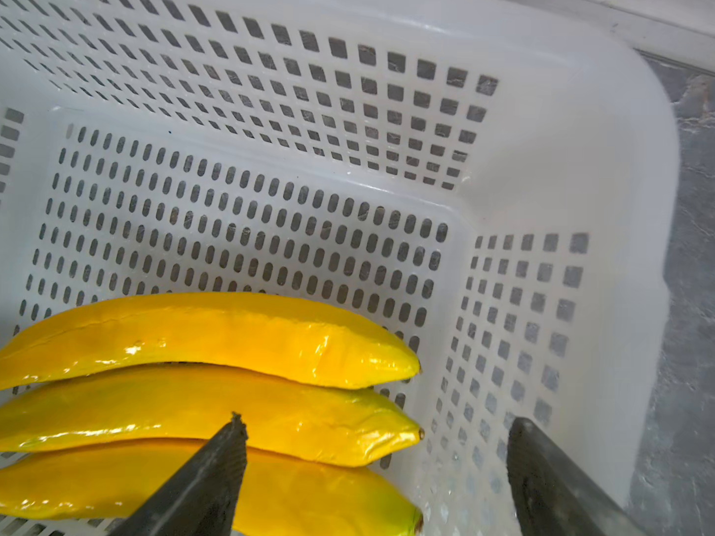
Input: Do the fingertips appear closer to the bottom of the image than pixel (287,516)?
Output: No.
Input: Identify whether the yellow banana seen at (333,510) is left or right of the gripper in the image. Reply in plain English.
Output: Left, no doubt.
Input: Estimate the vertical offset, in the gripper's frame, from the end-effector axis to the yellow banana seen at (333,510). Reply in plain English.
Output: For the arm to point straight at the yellow banana seen at (333,510), its up/down shift in the end effector's frame is 56 mm down.
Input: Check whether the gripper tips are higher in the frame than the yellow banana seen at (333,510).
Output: Yes.
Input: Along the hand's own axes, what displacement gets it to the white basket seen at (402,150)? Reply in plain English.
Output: The white basket is 12 mm to the right, 58 mm up and 102 mm forward.
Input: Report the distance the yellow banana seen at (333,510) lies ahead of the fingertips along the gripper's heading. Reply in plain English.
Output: It's 12 mm.
